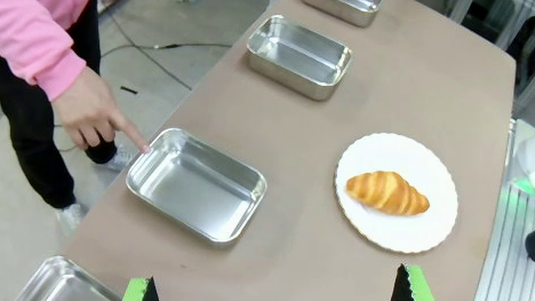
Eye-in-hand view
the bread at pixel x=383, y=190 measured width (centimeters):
6.6
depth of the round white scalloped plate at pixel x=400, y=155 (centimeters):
69.9
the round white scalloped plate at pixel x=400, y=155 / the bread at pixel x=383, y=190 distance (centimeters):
11.2
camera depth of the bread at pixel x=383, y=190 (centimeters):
62.5
